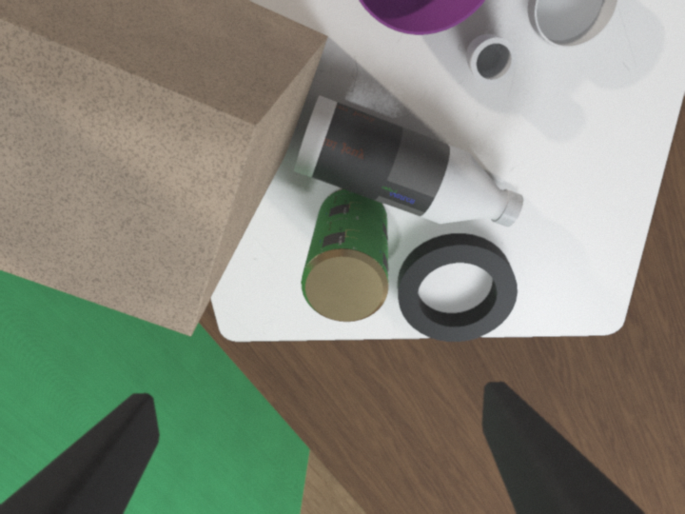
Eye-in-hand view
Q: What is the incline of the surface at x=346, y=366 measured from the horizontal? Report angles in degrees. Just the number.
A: 0
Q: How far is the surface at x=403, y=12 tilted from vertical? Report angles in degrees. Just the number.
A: 31
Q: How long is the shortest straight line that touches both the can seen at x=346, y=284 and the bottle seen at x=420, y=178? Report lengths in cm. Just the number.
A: 0.8
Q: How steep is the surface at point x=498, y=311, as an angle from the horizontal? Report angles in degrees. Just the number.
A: 1
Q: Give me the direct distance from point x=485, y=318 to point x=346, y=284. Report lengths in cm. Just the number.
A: 19.3
